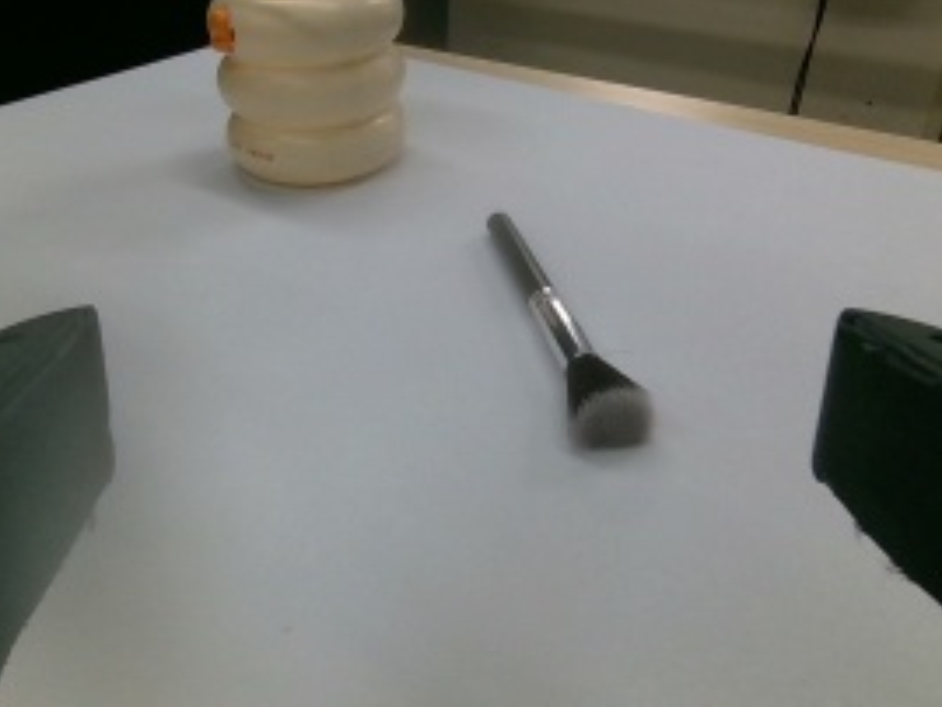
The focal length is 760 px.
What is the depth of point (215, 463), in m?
0.239
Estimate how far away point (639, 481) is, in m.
0.224
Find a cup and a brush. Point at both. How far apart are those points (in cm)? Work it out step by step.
Cup: at (306, 22), depth ≈ 36.4 cm
Brush: at (604, 397), depth ≈ 23.0 cm
Difference in the image plane ≈ 19.1 cm
Depth difference = 36.4 − 23.0 = 13.4 cm
Distance = √(difference in the image plane² + depth difference²) = √(19.1² + 13.4²) = 23.3 cm
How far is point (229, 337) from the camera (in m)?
0.298
